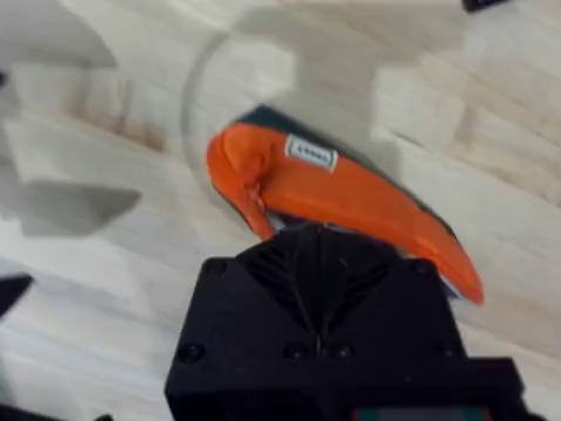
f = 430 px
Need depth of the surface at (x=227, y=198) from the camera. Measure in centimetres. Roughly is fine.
Approx. 32 cm

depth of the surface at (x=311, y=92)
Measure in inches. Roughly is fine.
Approx. 13 in

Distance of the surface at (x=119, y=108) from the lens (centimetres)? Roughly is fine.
Approx. 34 cm

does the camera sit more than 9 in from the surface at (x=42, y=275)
Yep

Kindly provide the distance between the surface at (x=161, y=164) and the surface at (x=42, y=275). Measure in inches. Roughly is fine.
Approx. 6 in

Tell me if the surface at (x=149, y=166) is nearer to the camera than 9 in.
Nope

